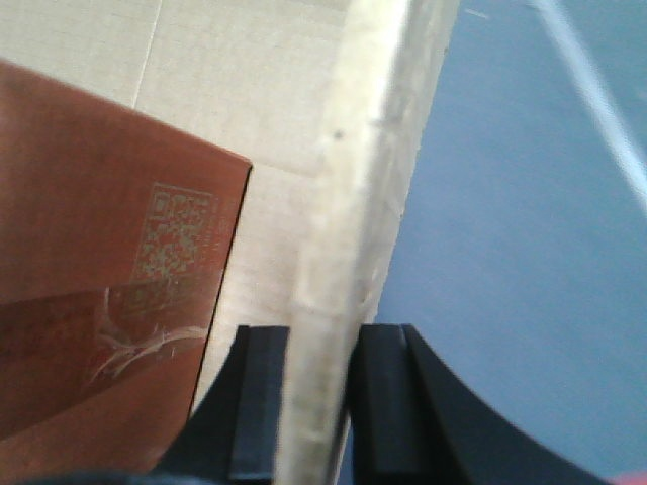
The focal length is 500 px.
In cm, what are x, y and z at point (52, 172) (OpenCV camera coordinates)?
(-7.0, -1.4, 13.1)

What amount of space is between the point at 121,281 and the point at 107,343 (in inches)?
0.92

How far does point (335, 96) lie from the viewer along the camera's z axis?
7.5 centimetres

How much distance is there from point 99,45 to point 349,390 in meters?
0.268

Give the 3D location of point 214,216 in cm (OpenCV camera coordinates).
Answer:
(-5.0, -0.4, 23.4)

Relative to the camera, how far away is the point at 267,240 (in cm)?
27.0

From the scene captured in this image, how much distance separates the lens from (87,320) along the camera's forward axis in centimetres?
16.1

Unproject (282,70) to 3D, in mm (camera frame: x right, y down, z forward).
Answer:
(-22, -84, 271)

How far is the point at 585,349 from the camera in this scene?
0.501 meters

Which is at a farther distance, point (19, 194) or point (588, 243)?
point (588, 243)

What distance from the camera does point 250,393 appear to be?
0.284 feet

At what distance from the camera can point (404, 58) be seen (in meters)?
0.080

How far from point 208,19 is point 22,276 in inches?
7.75

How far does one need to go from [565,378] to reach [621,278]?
0.430 feet

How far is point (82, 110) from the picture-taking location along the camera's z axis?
135 mm

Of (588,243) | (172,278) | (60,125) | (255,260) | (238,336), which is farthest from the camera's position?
(588,243)

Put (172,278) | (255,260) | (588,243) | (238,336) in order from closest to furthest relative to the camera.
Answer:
(238,336), (172,278), (255,260), (588,243)

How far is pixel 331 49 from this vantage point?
0.272 metres

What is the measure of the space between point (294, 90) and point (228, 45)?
45 mm

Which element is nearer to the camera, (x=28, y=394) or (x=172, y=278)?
(x=28, y=394)

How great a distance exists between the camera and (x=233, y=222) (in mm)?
260

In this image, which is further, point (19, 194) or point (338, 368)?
point (19, 194)
